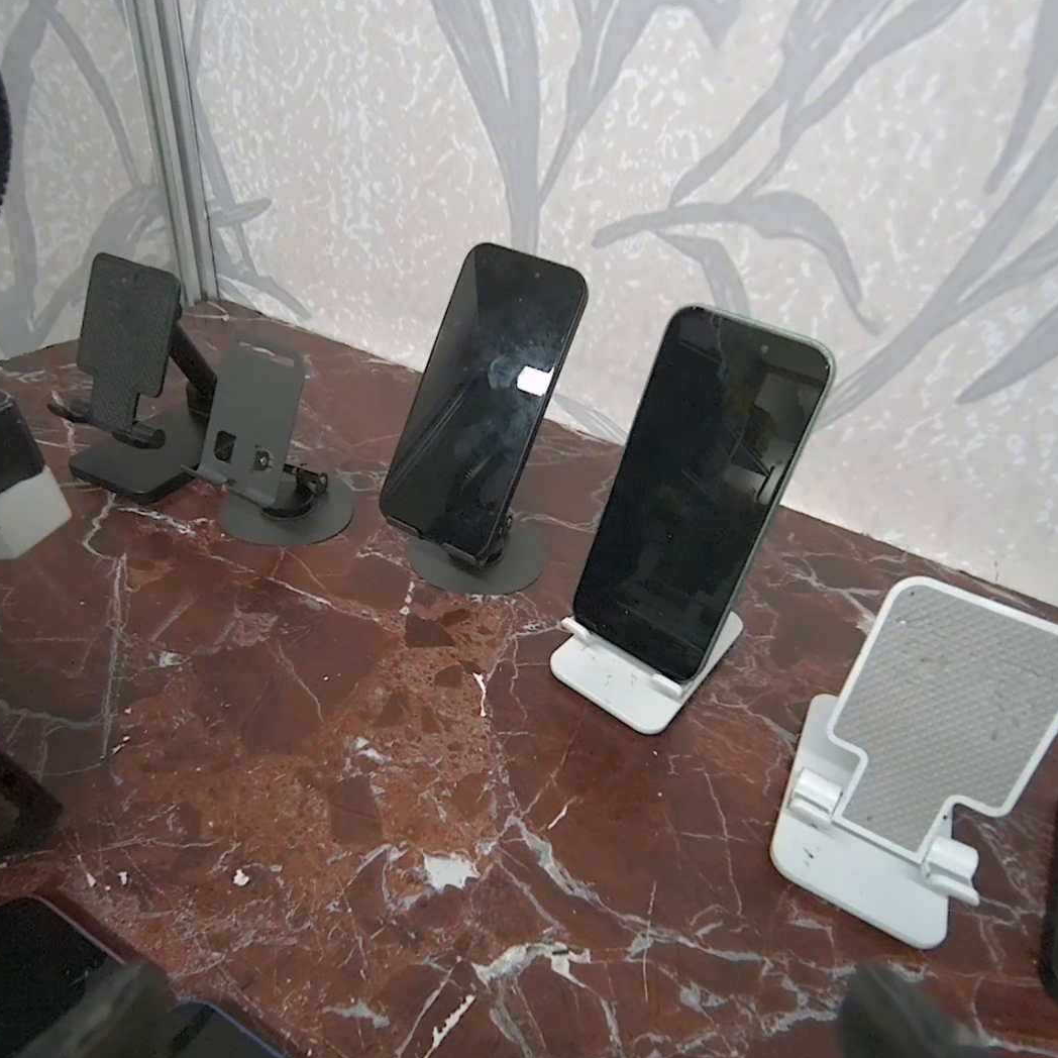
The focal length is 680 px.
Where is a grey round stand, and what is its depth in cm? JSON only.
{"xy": [459, 577], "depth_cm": 40.3}
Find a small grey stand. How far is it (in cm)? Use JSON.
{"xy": [253, 415], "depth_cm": 38.5}
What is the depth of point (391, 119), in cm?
56.9
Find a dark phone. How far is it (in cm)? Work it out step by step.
Position in the image: (486, 405)
Opposite edges: (420, 383), (541, 423)
Apparent span = √((541 − 420)² + (423 − 383)²) = 127 px
True span ≈ 7.1 cm
Depth = focal length × true span ÷ apparent span = 680 × 7.1 ÷ 127 = 38.0 cm
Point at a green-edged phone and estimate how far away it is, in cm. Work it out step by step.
Position in the image: (695, 488)
Opposite edges: (620, 465), (771, 520)
Apparent span = √((771 − 620)² + (520 − 465)²) = 161 px
True span ≈ 6.9 cm
Depth = focal length × true span ÷ apparent span = 680 × 6.9 ÷ 161 = 29.1 cm
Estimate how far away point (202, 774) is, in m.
0.289
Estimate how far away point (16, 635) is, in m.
0.337
